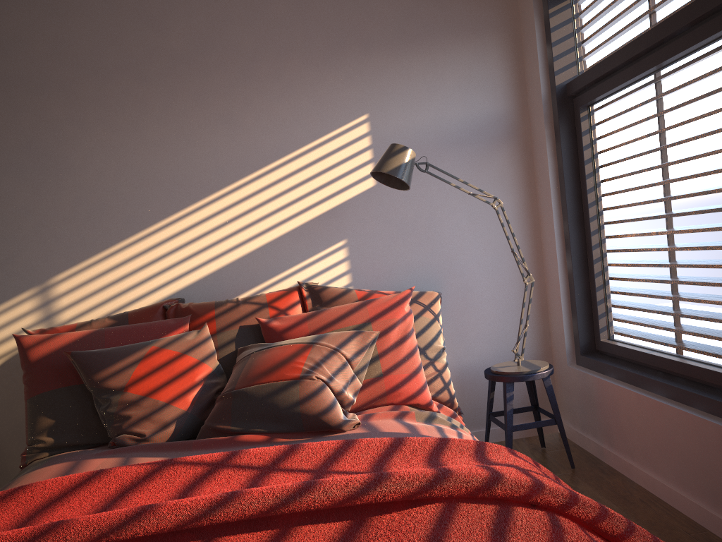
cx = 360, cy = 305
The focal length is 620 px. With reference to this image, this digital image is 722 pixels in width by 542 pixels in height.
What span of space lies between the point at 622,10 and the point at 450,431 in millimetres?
1955

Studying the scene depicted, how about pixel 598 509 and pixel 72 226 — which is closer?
pixel 598 509

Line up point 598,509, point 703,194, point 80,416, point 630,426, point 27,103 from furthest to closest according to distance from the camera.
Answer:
point 27,103
point 630,426
point 80,416
point 703,194
point 598,509

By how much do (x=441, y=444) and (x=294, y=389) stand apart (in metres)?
0.70

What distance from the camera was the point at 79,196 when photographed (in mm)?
3186

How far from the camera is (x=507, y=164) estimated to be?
3409 millimetres

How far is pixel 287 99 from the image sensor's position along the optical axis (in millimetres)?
3261

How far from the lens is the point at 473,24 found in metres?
3.33

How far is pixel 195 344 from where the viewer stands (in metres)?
2.72

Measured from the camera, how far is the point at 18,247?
10.4ft

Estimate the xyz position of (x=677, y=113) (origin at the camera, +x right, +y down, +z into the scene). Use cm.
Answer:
(123, -74, 242)

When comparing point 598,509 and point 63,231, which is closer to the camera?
point 598,509

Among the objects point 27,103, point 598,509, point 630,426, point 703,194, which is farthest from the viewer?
point 27,103

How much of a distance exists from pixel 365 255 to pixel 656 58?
162 cm

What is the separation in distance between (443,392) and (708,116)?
1.54 metres

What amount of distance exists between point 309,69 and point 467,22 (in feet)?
2.89

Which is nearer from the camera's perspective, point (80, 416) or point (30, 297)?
point (80, 416)

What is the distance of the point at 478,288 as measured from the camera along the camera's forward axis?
3.44 metres

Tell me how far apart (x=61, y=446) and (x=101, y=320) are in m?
0.73

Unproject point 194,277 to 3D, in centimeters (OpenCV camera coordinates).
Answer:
(-88, -15, 328)

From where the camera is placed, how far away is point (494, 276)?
3446 mm

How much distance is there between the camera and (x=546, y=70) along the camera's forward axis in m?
3.20

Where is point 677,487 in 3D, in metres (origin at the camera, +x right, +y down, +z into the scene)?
(1.24, 0.71, 2.44)
